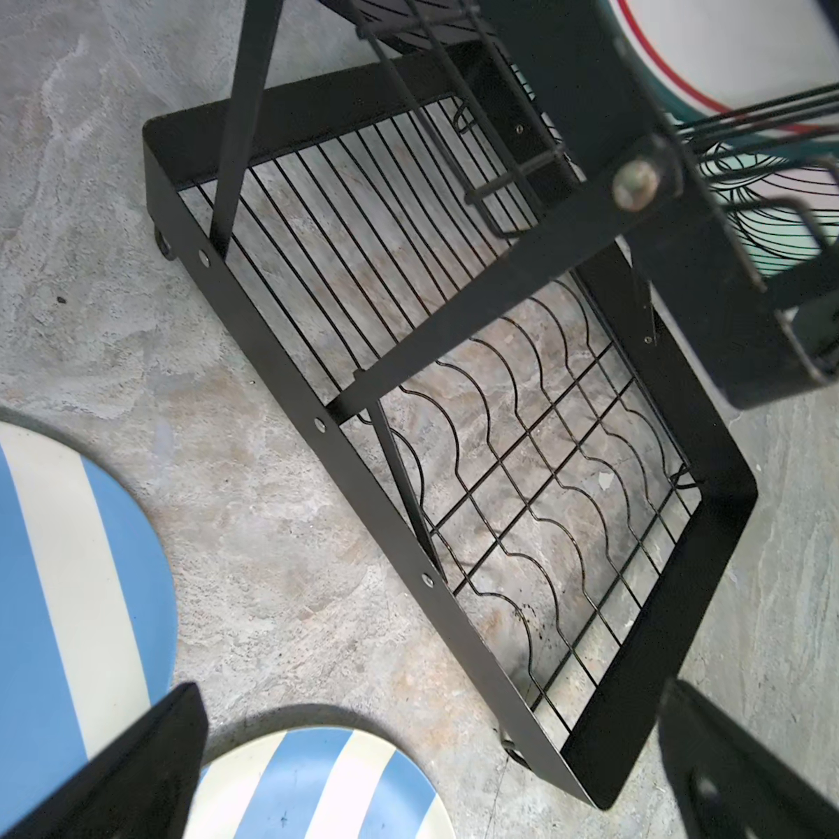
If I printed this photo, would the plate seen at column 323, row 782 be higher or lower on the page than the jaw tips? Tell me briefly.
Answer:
The plate seen at column 323, row 782 is lower in the photo.
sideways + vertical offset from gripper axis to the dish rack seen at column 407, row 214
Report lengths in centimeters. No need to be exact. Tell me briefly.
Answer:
The gripper should go 2 cm left and 6 cm up.
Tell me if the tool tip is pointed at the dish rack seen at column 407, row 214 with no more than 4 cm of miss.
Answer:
no
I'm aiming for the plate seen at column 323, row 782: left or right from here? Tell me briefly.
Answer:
Should be left.
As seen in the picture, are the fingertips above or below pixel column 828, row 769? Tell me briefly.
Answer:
In the picture, the fingertips are above pixel column 828, row 769.
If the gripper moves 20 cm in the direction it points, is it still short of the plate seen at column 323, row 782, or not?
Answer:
no
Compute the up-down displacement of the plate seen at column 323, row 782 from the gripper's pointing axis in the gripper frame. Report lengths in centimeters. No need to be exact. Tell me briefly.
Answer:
Just 19 cm down.
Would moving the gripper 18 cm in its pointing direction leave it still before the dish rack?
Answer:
yes
